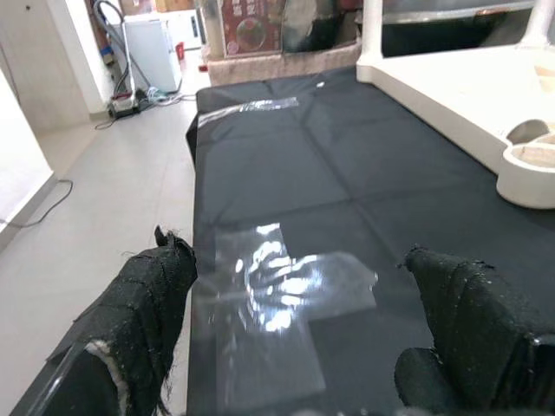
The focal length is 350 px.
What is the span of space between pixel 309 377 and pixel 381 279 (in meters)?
0.091

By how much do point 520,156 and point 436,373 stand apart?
32.4cm

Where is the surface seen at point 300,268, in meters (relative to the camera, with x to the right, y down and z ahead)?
(0.015, 0.046, 0.267)

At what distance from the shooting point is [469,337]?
0.244 ft

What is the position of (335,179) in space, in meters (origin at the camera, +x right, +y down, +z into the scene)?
(0.059, -0.030, 0.383)

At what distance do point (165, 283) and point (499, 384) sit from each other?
71mm

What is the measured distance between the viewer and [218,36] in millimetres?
1143

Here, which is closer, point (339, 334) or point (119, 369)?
point (119, 369)

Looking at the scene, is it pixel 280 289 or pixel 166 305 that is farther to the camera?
pixel 280 289

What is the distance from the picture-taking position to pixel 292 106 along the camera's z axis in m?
0.624

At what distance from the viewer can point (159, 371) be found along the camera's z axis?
77 millimetres

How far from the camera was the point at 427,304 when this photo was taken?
95 millimetres

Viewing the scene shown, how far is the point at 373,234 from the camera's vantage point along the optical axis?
29.6cm

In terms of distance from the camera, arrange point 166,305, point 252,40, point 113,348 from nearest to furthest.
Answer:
point 113,348
point 166,305
point 252,40

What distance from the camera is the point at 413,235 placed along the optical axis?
29.0 centimetres

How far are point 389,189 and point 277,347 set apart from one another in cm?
21.1

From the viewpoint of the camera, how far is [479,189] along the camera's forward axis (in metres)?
0.342

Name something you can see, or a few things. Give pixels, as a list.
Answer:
- clear plastic sheet (286, 286)
